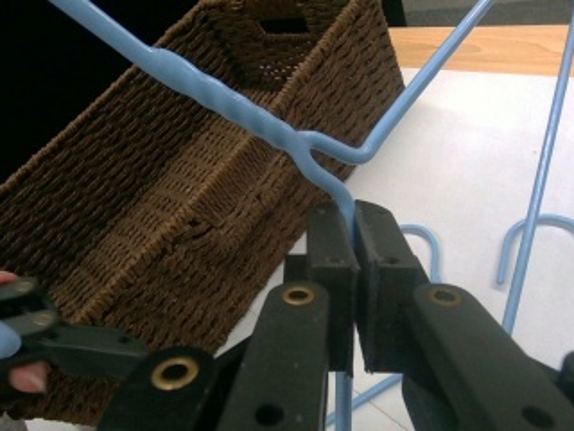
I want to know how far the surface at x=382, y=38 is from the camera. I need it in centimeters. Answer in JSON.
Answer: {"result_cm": 32.6}
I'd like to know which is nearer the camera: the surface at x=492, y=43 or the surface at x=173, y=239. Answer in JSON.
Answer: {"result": "surface at x=173, y=239"}
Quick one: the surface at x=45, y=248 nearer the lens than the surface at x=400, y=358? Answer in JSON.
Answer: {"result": false}
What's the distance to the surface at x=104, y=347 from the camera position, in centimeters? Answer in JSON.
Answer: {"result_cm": 15.6}
